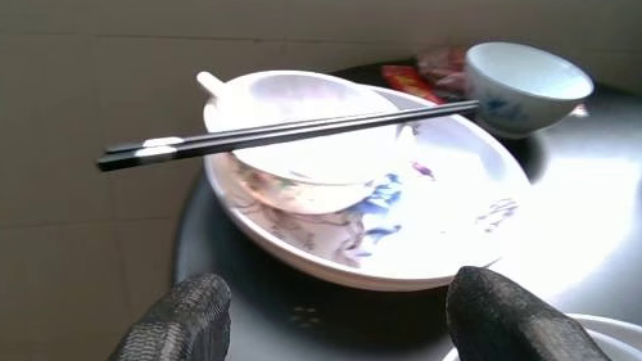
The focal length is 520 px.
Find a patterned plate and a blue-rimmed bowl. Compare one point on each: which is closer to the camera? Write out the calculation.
Patterned plate: pixel (423, 216), depth ≈ 34.9 cm
Blue-rimmed bowl: pixel (525, 81), depth ≈ 43.3 cm
Compare the depths: 34.9 < 43.3
Answer: patterned plate
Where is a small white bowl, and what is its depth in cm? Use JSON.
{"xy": [320, 162], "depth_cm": 31.5}
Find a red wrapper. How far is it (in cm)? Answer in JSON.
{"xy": [408, 80], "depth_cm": 48.9}
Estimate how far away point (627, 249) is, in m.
0.363
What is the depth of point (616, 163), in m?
0.448
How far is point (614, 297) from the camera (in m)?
0.326
